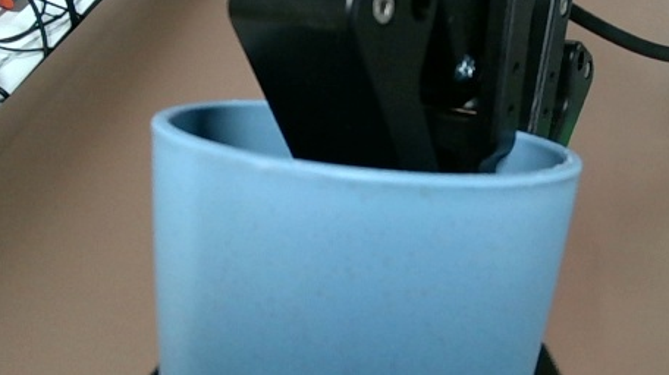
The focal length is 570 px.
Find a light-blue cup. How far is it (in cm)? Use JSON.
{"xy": [352, 311], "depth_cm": 8.4}
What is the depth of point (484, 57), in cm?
11.8
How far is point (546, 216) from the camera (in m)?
0.092
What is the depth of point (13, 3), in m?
0.732
